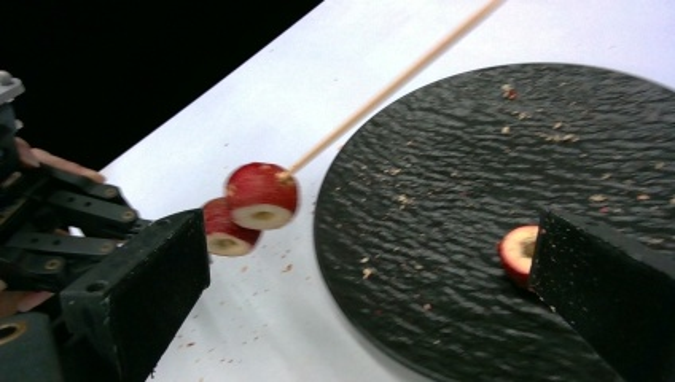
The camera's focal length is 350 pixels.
Prompt: The round black textured plate at <476, 198> is how far from the camera? Reply in plain English.
Response: The depth of the round black textured plate at <476, 198> is 7.9 inches.

Prompt: What is the distance between the camera and the spot at pixel <128, 301>? Reply in plain English.
Response: From the lens, the spot at pixel <128, 301> is about 2.4 inches away.

Prompt: How far from the camera would you say the spot at pixel <497, 263> is? Reply in plain English.
Response: The spot at pixel <497, 263> appears at a camera distance of 6.7 inches.

Prompt: What's the distance to the spot at pixel <365, 274> from the camera position? Reply in plain English.
Response: The camera sees the spot at pixel <365, 274> at a depth of 7.4 inches.

Prompt: What's the camera depth reading for the spot at pixel <530, 309>? Reply in plain English.
Response: In this image, the depth of the spot at pixel <530, 309> is roughly 5.9 inches.

